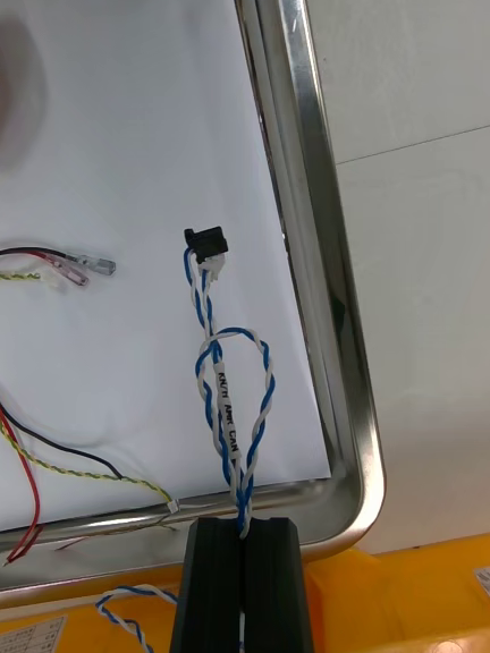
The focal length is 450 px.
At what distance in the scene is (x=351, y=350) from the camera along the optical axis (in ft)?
0.615

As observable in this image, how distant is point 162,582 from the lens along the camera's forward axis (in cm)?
22.5

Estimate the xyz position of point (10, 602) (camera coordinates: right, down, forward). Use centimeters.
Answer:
(-11.7, 13.8, 22.6)

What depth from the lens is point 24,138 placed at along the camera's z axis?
0.651ft

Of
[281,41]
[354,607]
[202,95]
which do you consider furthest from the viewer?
[354,607]

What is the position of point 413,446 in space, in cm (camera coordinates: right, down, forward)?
(8.8, 6.2, 23.4)

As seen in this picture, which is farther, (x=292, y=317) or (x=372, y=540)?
(x=372, y=540)

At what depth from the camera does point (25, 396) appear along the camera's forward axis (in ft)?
0.748

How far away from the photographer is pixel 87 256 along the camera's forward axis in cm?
21.0

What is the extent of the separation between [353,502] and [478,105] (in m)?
0.188

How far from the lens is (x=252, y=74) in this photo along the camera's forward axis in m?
0.190

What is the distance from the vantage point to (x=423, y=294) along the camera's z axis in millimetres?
215

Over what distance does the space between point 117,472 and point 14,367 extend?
0.247 feet

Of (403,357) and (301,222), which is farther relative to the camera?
(403,357)

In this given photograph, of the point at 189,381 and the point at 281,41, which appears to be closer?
the point at 281,41

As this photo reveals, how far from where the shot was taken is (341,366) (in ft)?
0.622

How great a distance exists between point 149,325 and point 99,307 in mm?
26

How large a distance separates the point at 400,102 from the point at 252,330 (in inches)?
4.82

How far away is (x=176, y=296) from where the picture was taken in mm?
214

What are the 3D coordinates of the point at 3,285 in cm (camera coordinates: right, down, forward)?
(-11.7, -2.0, 21.5)

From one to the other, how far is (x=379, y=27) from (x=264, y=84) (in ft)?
0.179

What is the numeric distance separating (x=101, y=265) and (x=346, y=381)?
124 mm

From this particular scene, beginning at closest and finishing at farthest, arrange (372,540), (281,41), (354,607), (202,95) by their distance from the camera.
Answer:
(281,41) → (202,95) → (354,607) → (372,540)
